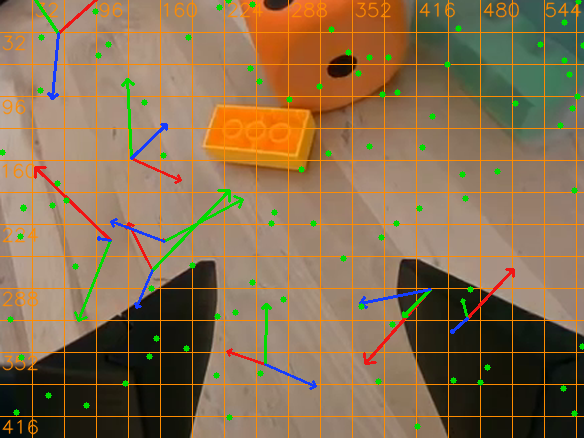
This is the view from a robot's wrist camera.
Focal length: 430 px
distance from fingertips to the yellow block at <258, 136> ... 16.7 cm
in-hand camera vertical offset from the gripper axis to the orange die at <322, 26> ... up by 6.3 cm
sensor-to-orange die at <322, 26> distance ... 21.8 cm
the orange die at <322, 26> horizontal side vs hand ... right
